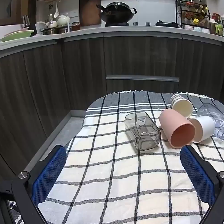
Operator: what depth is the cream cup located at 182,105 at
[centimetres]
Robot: 40 cm
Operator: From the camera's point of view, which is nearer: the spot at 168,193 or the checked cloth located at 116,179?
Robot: The spot at 168,193
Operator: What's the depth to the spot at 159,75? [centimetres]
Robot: 100 cm
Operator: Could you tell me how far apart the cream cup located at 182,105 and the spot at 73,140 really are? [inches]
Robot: 14 in
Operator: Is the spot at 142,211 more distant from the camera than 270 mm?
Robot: No
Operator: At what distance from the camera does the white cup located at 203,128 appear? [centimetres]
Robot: 28 cm
